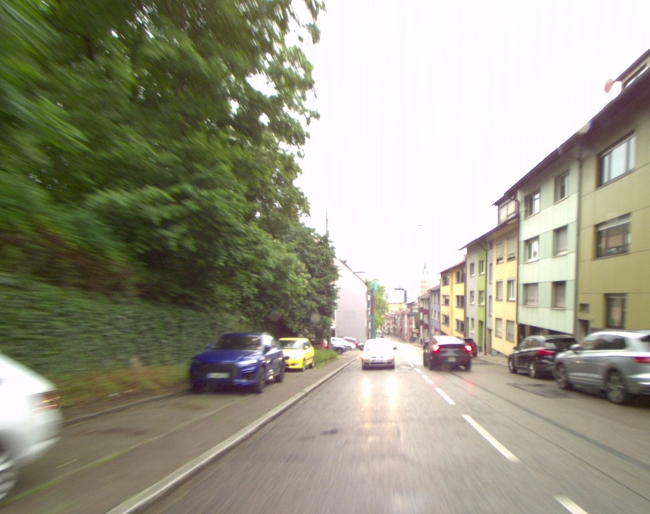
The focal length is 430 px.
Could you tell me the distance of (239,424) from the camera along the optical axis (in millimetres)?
7920

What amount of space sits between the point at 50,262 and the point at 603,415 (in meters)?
11.6

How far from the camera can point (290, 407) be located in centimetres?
995

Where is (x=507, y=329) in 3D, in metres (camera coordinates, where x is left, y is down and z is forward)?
(-12.96, 5.06, 29.15)

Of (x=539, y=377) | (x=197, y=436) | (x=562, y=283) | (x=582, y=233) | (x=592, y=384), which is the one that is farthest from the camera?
(x=562, y=283)

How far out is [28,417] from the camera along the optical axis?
4.21 metres

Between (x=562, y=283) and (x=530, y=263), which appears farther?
(x=530, y=263)

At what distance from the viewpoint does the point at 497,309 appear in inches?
1261

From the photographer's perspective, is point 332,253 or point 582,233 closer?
point 582,233

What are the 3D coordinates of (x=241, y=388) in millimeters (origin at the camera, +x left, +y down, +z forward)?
(2046, 3296, 10753)

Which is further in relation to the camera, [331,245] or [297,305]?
[331,245]

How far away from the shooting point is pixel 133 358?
477 inches

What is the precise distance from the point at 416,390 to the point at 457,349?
5349 millimetres

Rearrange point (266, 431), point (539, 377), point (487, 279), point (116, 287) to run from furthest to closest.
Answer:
point (487, 279)
point (539, 377)
point (116, 287)
point (266, 431)

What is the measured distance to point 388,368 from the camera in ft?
72.7

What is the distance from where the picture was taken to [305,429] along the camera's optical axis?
780cm

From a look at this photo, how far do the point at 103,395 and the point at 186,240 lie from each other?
4786mm

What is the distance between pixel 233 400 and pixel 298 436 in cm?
408

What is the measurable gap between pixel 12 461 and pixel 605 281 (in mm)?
18259

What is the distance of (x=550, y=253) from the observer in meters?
21.7

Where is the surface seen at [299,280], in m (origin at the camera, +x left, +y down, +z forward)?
(1.17, 1.29, 22.46)

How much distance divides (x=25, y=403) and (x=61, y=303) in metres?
5.80

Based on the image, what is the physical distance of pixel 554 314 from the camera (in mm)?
20719
